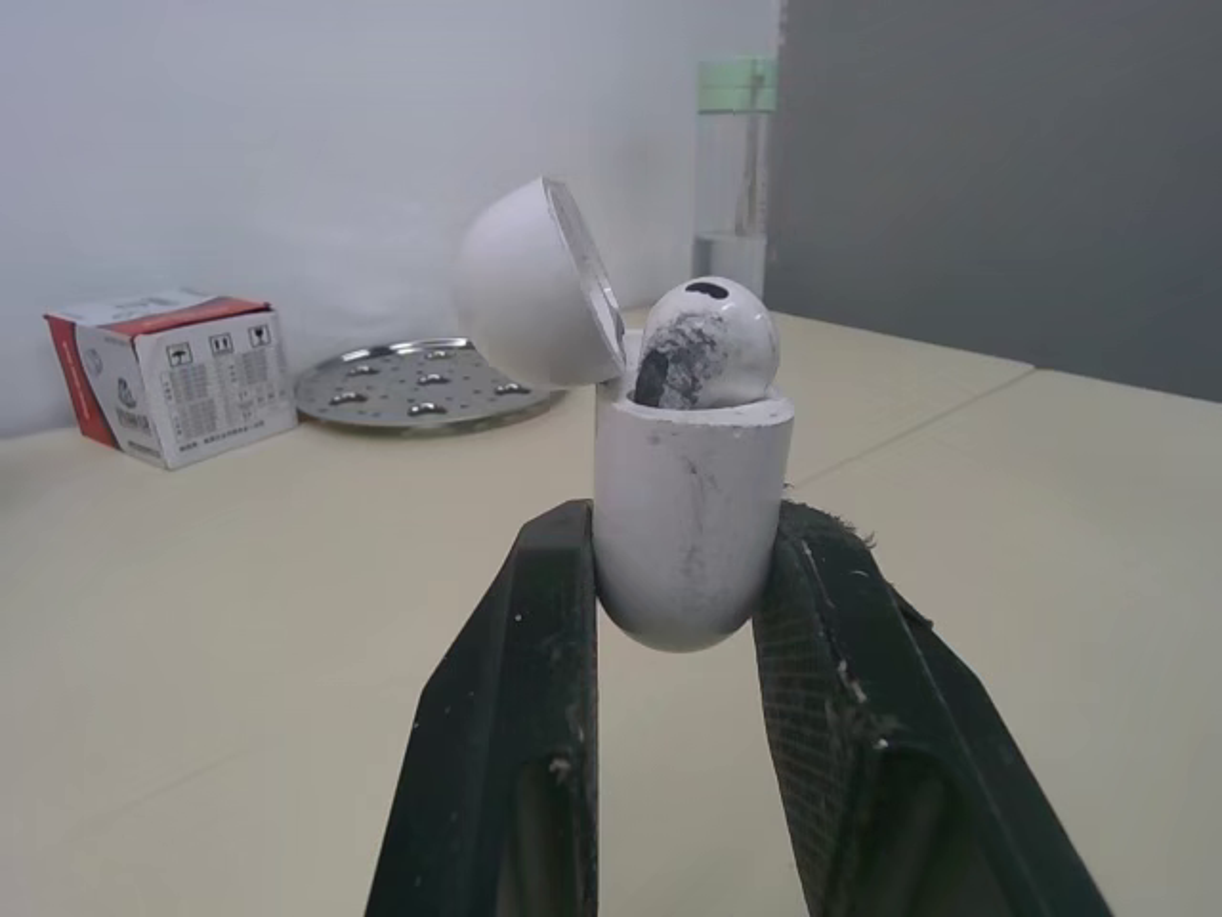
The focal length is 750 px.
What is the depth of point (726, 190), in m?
0.702
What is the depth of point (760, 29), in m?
0.846
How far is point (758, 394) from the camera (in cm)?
7.8
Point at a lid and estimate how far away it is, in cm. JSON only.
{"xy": [537, 306], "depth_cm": 7.2}
